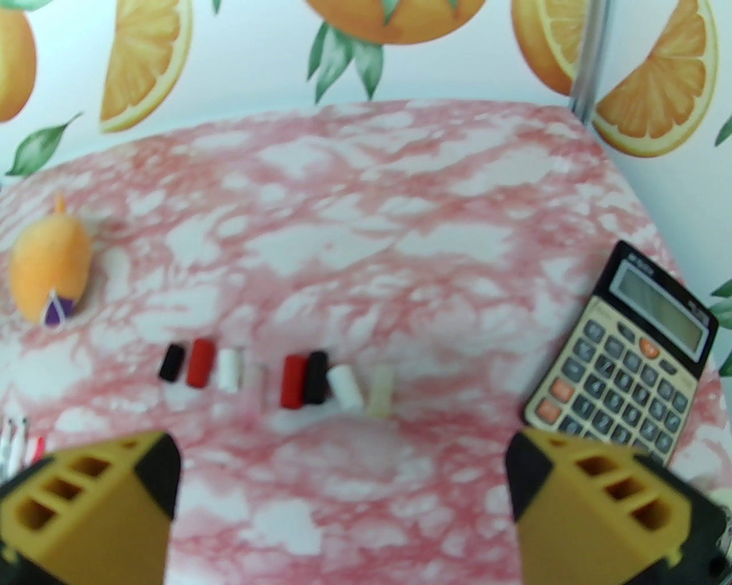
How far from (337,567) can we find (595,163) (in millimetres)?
513

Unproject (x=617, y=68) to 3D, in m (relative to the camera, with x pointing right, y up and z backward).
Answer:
(0.400, 0.303, -0.370)

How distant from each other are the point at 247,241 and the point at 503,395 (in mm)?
260

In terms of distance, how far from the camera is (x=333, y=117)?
1.565ft

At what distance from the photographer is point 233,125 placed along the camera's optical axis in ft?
1.610

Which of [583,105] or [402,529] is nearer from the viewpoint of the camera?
[402,529]

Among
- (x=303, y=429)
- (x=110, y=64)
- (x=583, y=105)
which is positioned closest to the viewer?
(x=303, y=429)

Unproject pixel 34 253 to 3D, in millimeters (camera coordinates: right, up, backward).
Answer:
(-278, 19, -252)

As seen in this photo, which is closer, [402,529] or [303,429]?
[402,529]

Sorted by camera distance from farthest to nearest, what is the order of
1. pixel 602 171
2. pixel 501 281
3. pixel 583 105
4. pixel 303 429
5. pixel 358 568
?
pixel 583 105, pixel 602 171, pixel 501 281, pixel 303 429, pixel 358 568

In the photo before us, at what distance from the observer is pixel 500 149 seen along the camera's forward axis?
0.415 meters

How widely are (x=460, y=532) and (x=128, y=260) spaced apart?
387mm

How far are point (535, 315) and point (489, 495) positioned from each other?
148 millimetres

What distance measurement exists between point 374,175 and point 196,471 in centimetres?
32.7

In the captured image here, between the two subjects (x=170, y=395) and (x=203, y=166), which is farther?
(x=203, y=166)

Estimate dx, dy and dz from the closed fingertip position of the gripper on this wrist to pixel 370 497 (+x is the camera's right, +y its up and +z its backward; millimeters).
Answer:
(15, -94, -125)

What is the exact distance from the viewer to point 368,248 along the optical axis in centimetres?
33.7

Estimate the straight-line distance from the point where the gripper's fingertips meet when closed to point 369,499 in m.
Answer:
0.157

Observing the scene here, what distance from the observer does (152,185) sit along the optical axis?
42.7cm

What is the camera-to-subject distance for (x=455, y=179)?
0.383m

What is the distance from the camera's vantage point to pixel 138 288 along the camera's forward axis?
33.2 cm

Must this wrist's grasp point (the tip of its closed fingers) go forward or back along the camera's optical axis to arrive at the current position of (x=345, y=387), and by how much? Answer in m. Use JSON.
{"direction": "forward", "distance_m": 0.162}

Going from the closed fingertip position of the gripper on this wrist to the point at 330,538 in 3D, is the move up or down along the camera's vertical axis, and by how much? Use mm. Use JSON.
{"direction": "down", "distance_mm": 119}

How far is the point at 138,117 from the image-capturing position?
51.3cm

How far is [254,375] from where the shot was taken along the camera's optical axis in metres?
0.273

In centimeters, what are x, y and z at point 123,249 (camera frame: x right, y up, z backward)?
(-23.9, 2.8, -36.4)

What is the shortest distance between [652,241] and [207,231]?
0.487 metres
